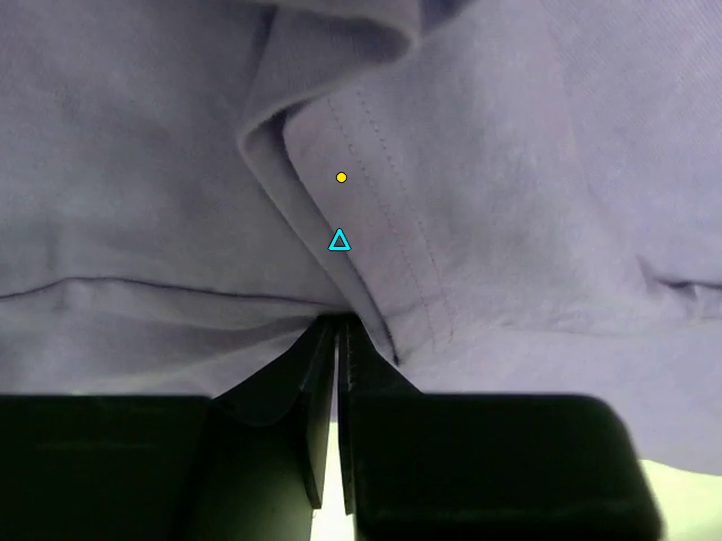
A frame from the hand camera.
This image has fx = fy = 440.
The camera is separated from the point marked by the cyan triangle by 11.8 centimeters.
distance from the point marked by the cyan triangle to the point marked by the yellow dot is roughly 1.8 centimeters
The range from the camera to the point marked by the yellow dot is 10.7 centimeters.
